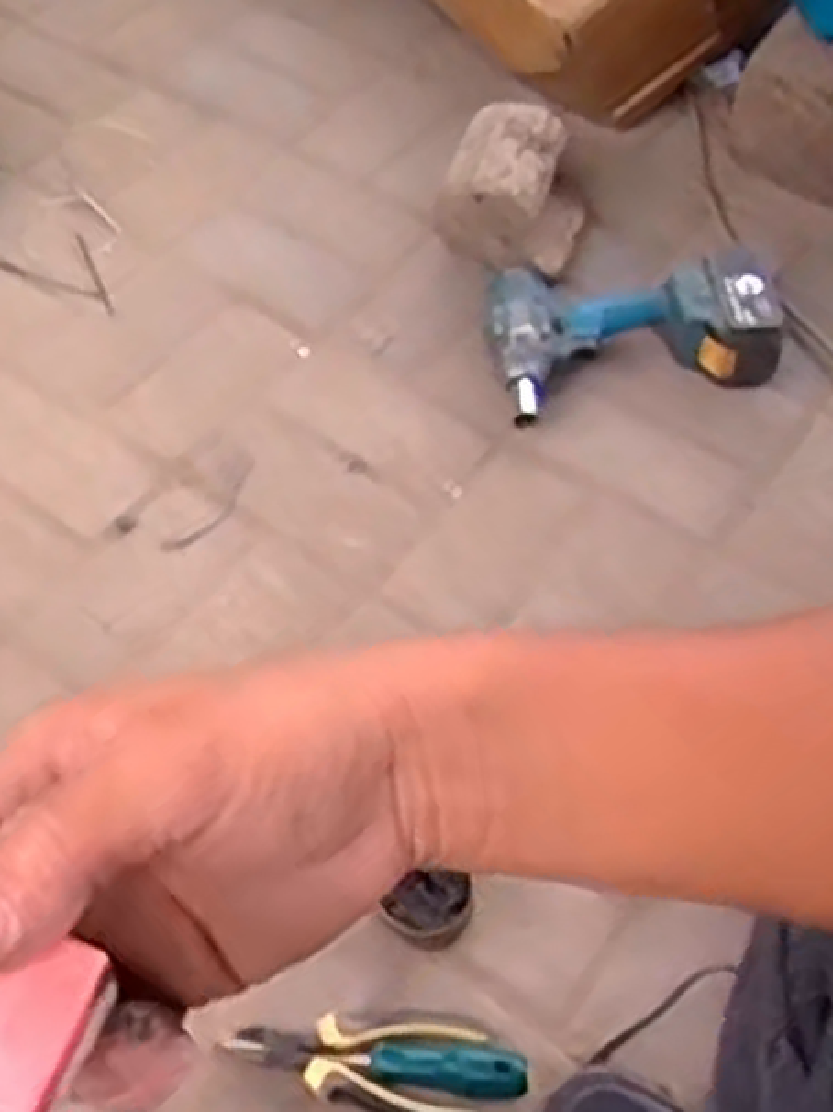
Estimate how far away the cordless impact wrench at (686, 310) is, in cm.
119.6
